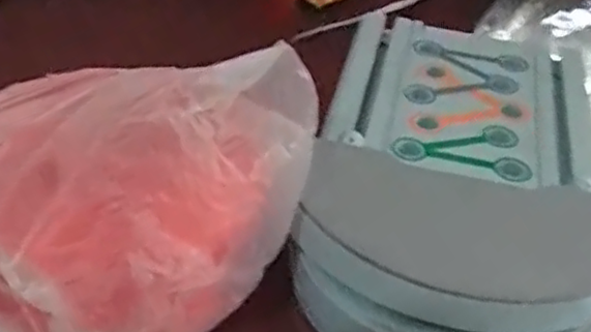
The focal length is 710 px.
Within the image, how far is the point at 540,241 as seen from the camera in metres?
0.59

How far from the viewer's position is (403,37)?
884 mm

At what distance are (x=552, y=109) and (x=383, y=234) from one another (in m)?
0.31

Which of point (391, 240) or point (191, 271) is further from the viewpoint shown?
point (391, 240)

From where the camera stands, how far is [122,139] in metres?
0.48

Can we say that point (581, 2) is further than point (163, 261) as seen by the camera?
Yes

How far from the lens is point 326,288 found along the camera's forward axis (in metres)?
0.59

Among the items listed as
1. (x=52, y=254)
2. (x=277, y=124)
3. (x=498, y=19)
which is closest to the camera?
(x=52, y=254)

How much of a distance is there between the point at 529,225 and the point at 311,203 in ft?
0.61

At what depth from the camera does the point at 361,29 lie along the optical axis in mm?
912

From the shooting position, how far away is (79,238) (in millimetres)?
471

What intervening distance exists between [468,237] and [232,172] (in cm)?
22.0

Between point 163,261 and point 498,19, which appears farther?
point 498,19

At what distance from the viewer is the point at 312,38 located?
38.06 inches

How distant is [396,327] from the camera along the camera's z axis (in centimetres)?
56.5

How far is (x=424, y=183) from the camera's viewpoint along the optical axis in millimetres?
605

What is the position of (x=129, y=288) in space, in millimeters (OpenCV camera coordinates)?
(-111, 82, 475)

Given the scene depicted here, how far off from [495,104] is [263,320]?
380 millimetres

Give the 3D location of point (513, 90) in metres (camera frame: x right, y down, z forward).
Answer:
(0.255, -0.088, 0.820)

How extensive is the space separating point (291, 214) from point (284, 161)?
0.05 meters

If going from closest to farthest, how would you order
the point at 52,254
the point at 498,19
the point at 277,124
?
the point at 52,254 < the point at 277,124 < the point at 498,19

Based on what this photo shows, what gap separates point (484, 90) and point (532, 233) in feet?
0.88

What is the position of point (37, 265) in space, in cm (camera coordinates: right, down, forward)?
(-17.1, 6.6, 47.4)
